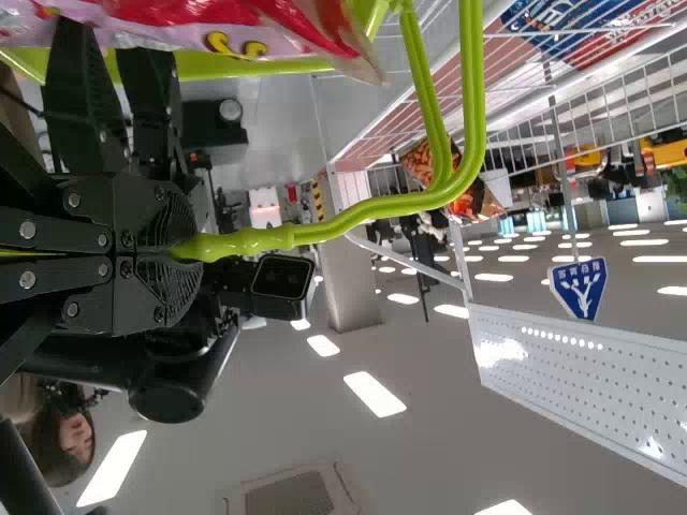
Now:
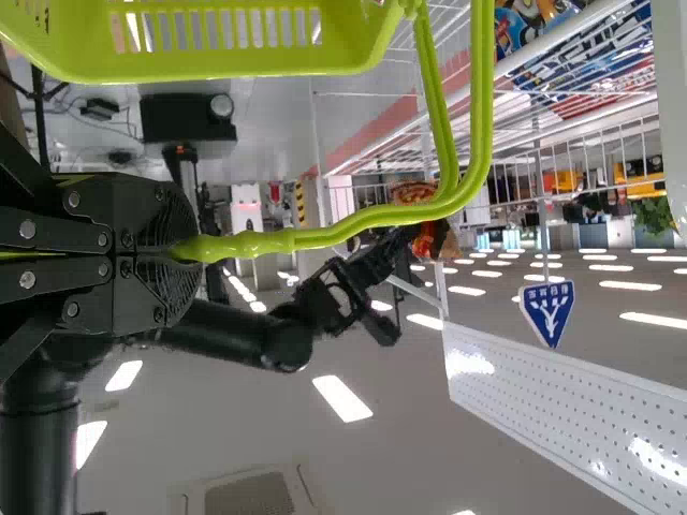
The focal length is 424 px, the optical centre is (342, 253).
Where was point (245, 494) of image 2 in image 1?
[284, 494]
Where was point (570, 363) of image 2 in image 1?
[607, 334]
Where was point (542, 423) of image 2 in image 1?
[581, 401]
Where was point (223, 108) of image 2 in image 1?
[232, 113]
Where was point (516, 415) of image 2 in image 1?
[553, 395]
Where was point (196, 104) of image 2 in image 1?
[206, 111]
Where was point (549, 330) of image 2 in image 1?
[582, 310]
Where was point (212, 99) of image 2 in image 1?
[220, 104]
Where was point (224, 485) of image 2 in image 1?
[263, 487]
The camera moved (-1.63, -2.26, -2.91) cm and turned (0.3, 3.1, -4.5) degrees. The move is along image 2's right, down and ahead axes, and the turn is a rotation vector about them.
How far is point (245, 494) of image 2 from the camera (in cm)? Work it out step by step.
In image 1: (284, 494)
Lens distortion: small
Corrected for the turn = (284, 494) rotated by (-0.3, -3.1, 4.5) degrees = (241, 493)
Shift in x = 241 - 245 = -4 px, too small to triangulate
Depth by eye ≈ 264.9 cm
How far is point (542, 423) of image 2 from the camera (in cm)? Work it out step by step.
In image 1: (581, 401)
Lens distortion: small
Corrected for the turn = (581, 401) rotated by (-0.3, -3.1, 4.5) degrees = (540, 416)
Shift in y = 416 - 423 = -7 px, too small to triangulate
Depth by eye ≈ 69.4 cm
